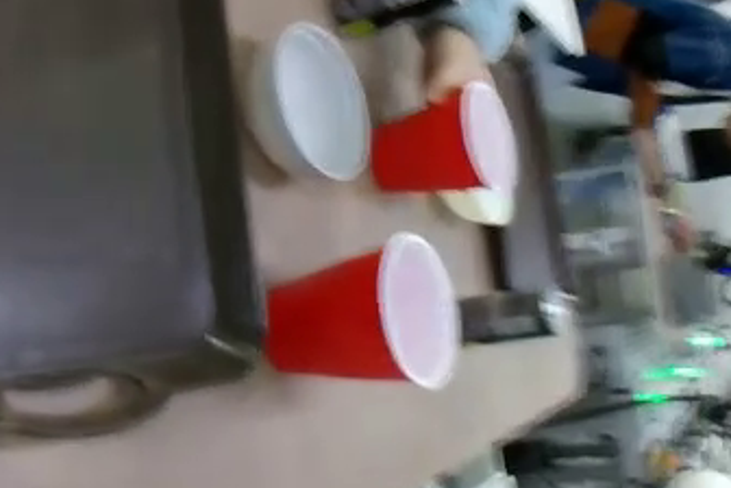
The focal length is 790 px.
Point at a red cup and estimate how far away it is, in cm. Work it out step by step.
Position in the image: (375, 316)
Opposite edges: (360, 377), (366, 253)
Apparent span = sqrt((366 - 360)^2 + (377 - 253)^2) = 124 px
Actual span ≈ 7.7 cm
Distance from the camera = focal length * actual span / apparent span = 790 * 7.7 / 124 = 49.1 cm
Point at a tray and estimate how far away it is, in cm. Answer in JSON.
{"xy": [20, 201], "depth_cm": 34.8}
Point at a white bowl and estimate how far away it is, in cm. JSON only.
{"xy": [305, 105], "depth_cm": 57.0}
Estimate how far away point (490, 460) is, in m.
1.160
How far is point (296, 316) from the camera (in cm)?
49.7
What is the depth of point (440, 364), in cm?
51.4
